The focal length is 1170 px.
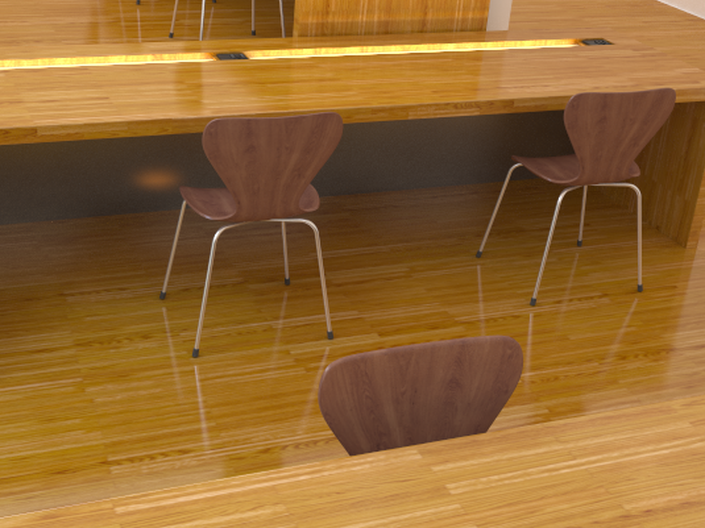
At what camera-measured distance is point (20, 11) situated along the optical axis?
5.02m

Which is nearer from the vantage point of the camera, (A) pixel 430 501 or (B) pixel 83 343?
(A) pixel 430 501

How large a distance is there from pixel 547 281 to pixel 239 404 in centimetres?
130

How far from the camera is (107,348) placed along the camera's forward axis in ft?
10.7

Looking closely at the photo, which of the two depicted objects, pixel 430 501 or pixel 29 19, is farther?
pixel 29 19

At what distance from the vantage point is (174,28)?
16.3ft

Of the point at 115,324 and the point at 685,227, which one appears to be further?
the point at 685,227

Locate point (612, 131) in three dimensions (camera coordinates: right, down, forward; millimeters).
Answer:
(780, -400, 3547)

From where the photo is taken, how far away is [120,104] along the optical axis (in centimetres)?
330

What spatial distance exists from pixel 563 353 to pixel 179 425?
1184mm

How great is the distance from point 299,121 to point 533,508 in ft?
5.08

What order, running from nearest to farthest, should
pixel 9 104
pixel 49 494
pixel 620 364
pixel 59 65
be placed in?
1. pixel 49 494
2. pixel 9 104
3. pixel 620 364
4. pixel 59 65

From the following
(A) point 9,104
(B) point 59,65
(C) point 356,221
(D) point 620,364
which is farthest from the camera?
(C) point 356,221

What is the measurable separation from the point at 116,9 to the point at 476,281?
7.53 ft

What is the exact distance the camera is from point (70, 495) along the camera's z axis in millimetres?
2650

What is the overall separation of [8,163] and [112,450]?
1413 millimetres

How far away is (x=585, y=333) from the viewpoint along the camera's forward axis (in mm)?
3578

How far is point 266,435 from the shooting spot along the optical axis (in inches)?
116

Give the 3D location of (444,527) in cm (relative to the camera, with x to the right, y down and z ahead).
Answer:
(13, 38, 170)

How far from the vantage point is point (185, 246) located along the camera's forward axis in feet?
12.8

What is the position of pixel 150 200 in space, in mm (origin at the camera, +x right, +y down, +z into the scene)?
(-714, -223, 4117)

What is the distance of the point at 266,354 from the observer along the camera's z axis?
3.30m

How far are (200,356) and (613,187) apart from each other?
2.04m
